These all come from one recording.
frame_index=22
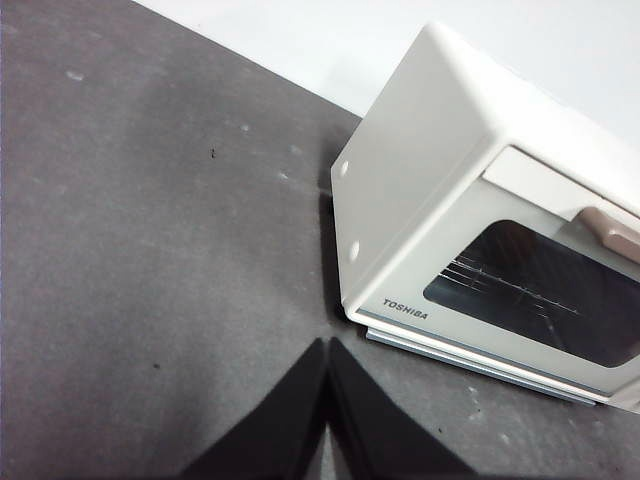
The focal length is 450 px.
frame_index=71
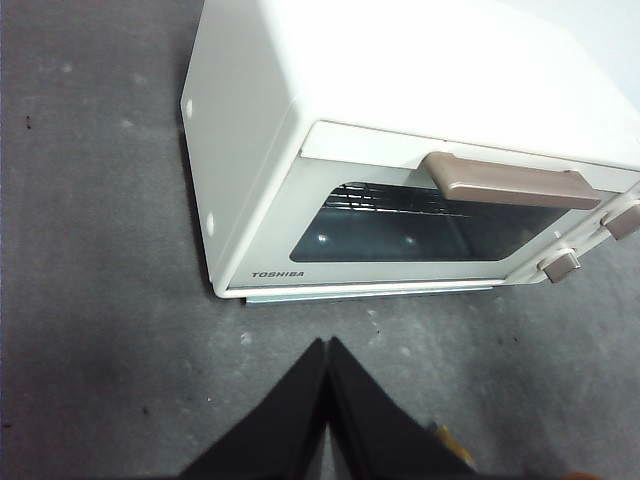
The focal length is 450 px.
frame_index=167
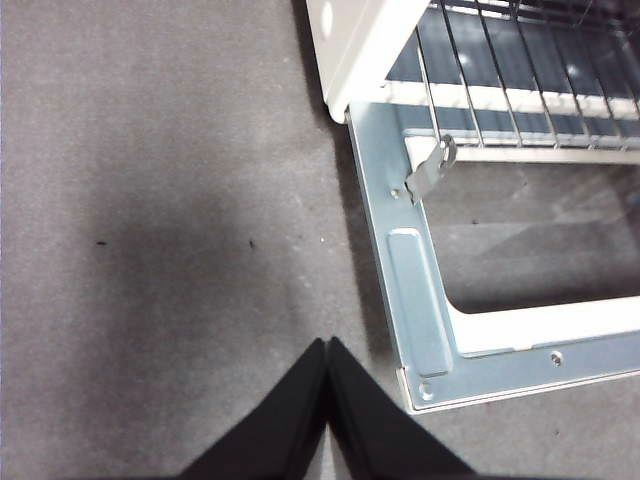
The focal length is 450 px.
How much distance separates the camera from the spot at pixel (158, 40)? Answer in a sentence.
The spot at pixel (158, 40) lies at roughly 11.1 inches from the camera.
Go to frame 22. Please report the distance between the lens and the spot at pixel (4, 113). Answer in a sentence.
The depth of the spot at pixel (4, 113) is 14.1 inches.
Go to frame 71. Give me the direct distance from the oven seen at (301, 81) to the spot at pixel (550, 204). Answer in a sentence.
The actual distance between the oven seen at (301, 81) and the spot at pixel (550, 204) is close to 6.9 inches.
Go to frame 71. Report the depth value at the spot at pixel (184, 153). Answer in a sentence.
In camera coordinates, the spot at pixel (184, 153) has a depth of 17.2 inches.
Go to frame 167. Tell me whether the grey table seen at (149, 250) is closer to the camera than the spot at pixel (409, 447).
no
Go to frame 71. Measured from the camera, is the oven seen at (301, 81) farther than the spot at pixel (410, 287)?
no
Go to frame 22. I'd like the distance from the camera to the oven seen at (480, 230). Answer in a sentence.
The oven seen at (480, 230) sits 11.6 inches from the camera.
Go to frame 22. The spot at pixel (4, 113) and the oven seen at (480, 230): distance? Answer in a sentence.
The real-world distance between the spot at pixel (4, 113) and the oven seen at (480, 230) is approximately 14.6 inches.
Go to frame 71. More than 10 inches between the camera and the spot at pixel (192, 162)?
yes
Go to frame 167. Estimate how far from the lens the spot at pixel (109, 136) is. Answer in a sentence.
The camera's distance to the spot at pixel (109, 136) comes out to 9.8 inches.
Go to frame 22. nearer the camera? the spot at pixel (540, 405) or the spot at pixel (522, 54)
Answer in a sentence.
Of the spot at pixel (522, 54) and the spot at pixel (540, 405), the one nearer the lens is the spot at pixel (540, 405).
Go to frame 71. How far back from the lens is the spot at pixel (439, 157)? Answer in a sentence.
The image puts the spot at pixel (439, 157) at a depth of 9.7 inches.
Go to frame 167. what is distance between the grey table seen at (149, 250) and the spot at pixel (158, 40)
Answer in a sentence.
From the grey table seen at (149, 250) to the spot at pixel (158, 40) it is 5.5 inches.
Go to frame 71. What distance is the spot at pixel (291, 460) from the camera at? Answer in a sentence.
The depth at the spot at pixel (291, 460) is 3.0 inches.
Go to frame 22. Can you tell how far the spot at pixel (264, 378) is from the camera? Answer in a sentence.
In camera coordinates, the spot at pixel (264, 378) has a depth of 12.1 inches.
